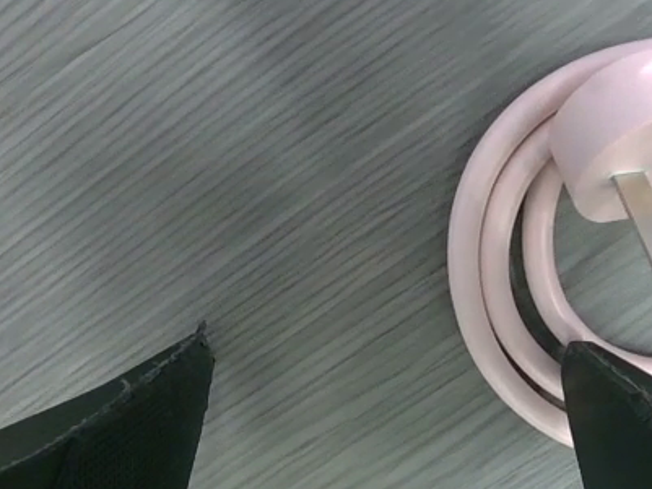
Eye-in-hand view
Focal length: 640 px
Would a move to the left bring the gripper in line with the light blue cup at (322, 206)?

No light blue cup in this image

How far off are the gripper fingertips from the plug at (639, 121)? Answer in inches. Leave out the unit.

2.9

